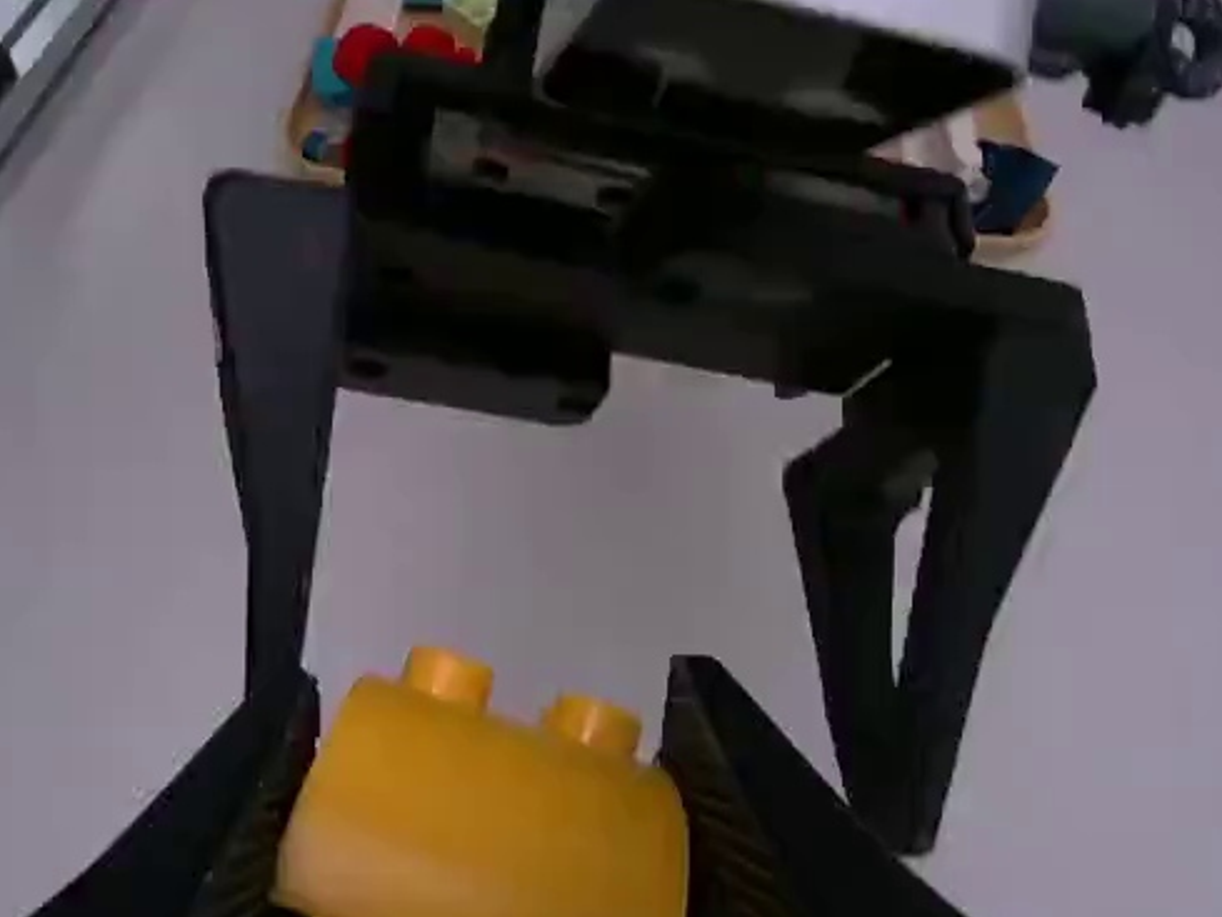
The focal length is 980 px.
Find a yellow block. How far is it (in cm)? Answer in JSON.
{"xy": [451, 823], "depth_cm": 7.8}
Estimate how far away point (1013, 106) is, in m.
0.528
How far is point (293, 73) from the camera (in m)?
0.535
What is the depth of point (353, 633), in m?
0.343
